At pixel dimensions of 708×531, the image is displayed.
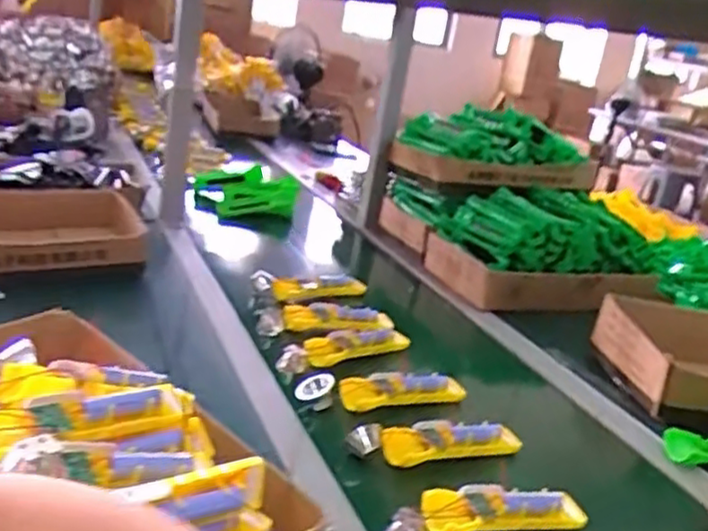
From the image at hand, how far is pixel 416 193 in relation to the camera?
1422mm

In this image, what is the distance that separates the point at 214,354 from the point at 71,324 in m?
0.309

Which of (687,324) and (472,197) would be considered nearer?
(687,324)

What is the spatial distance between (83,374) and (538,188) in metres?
1.031

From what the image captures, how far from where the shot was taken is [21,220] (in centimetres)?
120.8

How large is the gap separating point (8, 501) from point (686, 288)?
4.484ft

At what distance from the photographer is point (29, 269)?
1020mm

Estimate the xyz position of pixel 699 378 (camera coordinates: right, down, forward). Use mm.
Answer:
(450, 147, 908)

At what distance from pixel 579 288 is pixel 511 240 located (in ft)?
0.489

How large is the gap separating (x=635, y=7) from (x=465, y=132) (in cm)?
85.6

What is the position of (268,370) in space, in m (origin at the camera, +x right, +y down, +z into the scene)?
(-0.124, 0.153, 1.011)

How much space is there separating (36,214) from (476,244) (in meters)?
0.780

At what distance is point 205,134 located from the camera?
9.174 feet

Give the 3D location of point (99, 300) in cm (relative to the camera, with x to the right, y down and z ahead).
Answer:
(-38.4, 5.3, 104.7)

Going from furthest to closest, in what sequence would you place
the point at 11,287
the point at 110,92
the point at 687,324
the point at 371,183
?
1. the point at 110,92
2. the point at 371,183
3. the point at 687,324
4. the point at 11,287

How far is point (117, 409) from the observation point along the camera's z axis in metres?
0.561

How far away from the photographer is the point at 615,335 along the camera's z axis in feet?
3.349

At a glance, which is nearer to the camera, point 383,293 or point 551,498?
point 551,498

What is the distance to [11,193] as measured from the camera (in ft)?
3.874

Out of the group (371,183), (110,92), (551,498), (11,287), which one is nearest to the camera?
(551,498)

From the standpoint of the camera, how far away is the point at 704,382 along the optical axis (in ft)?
2.991

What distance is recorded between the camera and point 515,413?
1.384 m

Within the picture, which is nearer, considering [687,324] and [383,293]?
[687,324]
